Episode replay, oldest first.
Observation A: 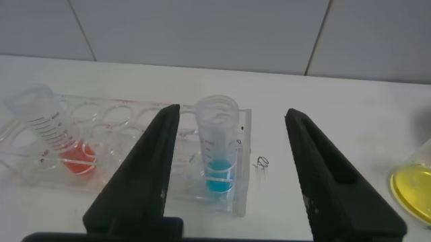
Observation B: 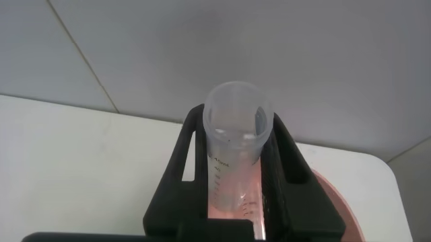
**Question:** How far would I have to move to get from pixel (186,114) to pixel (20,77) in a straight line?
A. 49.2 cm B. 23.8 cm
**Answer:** B

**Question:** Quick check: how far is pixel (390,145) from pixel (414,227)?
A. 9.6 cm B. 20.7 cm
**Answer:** A

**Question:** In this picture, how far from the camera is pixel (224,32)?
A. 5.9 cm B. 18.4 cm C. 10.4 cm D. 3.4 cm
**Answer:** B

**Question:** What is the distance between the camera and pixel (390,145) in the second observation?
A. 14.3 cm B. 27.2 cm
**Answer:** B

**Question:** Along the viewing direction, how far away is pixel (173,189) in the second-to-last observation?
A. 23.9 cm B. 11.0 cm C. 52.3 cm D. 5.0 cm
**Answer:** A

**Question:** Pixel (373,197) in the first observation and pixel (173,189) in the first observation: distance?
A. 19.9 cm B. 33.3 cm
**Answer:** A

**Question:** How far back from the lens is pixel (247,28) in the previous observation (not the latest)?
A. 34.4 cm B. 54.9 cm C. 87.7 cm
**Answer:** A

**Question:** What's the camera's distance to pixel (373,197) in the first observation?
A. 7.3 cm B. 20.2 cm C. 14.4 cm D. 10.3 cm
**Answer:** A

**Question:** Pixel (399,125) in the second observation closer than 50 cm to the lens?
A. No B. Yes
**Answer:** B

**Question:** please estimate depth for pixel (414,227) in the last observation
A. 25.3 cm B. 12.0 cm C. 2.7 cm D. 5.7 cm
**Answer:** A

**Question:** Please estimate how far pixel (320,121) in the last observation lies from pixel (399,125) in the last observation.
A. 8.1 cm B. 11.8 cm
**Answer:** A

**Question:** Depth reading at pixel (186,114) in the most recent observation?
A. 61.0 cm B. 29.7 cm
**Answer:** B

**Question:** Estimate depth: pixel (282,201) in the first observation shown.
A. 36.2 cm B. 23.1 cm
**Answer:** B

